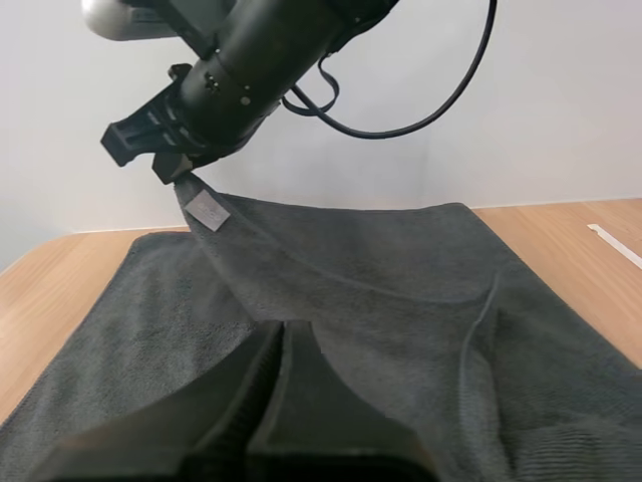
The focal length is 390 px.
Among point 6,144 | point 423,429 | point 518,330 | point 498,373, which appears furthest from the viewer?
point 6,144

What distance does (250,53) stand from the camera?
0.230 metres

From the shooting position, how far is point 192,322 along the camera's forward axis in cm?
33.1

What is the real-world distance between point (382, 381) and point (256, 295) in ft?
0.446

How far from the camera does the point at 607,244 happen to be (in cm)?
40.4

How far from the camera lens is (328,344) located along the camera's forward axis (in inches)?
11.76

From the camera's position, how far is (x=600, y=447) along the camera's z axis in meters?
0.218

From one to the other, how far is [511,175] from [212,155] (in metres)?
0.360

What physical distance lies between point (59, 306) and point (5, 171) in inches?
8.28

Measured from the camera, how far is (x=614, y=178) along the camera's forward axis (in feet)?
1.566

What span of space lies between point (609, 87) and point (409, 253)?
286 millimetres

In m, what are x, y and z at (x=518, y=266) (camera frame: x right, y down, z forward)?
(0.180, 0.026, 0.368)

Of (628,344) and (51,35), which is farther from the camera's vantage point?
(51,35)

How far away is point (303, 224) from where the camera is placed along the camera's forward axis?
0.437 meters

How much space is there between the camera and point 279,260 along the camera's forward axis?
0.377 m

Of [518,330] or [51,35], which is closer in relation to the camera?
[518,330]

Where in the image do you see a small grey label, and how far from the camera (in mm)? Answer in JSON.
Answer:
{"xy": [206, 208], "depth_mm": 334}

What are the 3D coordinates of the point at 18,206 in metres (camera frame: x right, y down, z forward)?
(-0.387, -0.041, 0.482)
